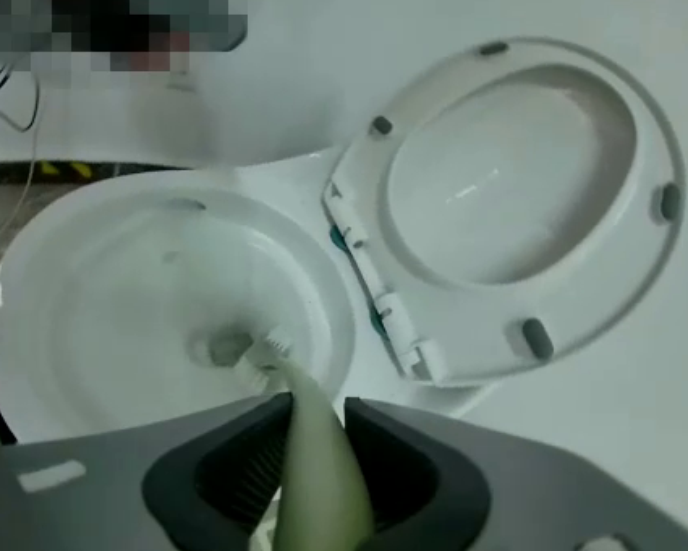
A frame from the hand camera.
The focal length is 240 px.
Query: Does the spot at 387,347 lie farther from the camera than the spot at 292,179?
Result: no
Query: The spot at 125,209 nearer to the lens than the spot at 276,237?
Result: yes
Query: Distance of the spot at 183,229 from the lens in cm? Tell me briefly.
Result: Somewhere near 30.6 centimetres.
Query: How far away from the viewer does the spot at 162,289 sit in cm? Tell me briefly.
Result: Maybe 28.5 centimetres.
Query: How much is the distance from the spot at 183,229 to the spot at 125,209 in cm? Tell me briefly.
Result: 8.9 centimetres or so.
